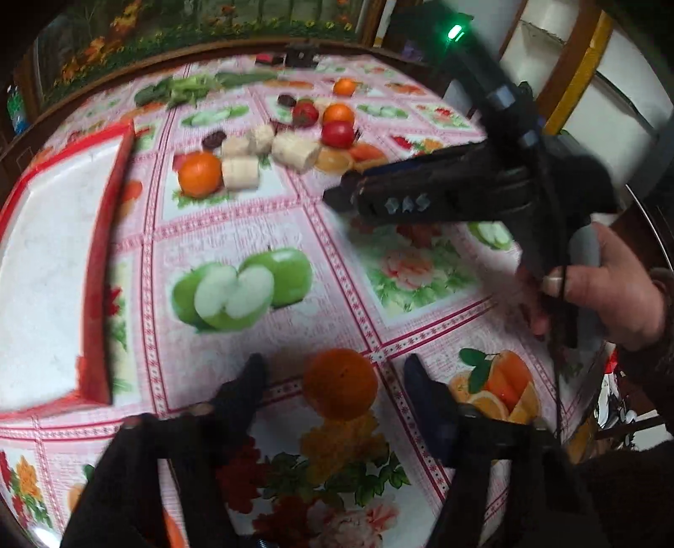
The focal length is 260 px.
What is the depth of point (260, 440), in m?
0.104
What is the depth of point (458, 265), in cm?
18.6
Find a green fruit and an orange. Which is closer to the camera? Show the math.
Green fruit: pixel (289, 265), depth: about 15.7 cm
Orange: pixel (331, 390), depth: about 10.6 cm
Comparison: 10.6 < 15.7
Closer to the camera: orange
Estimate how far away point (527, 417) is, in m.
0.127
